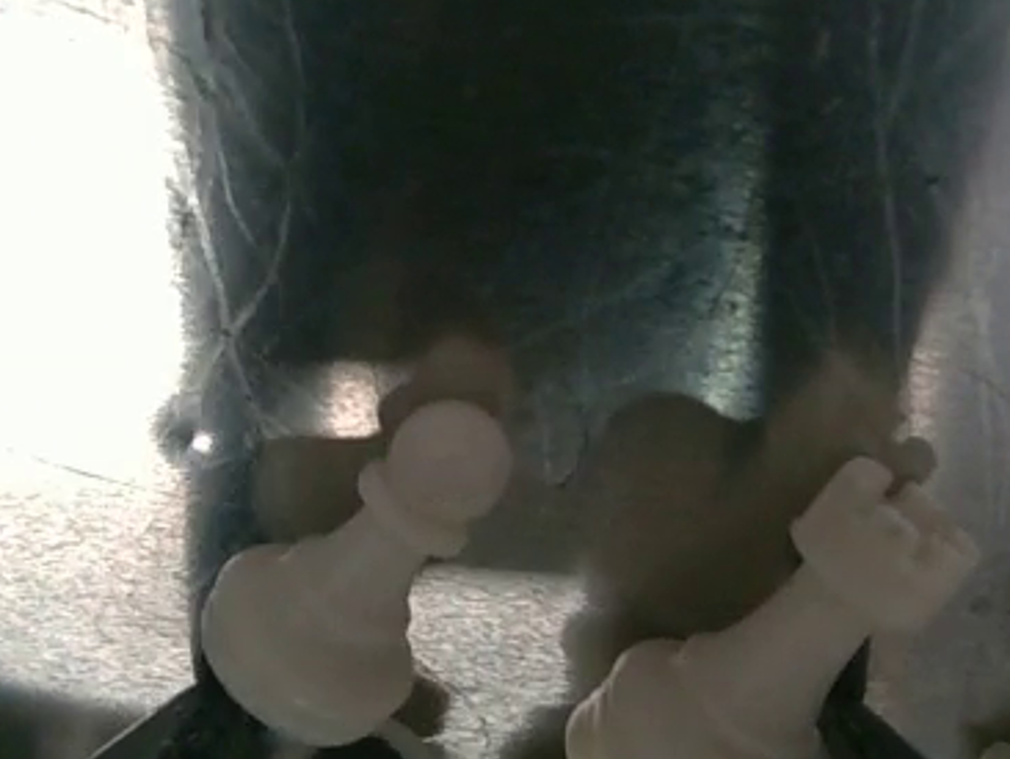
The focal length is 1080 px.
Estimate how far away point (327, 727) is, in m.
0.081
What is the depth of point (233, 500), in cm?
8.2
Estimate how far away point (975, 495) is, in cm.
7.8
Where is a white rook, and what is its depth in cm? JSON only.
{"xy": [740, 718], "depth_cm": 7.8}
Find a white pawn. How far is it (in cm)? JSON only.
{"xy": [343, 592], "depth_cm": 7.9}
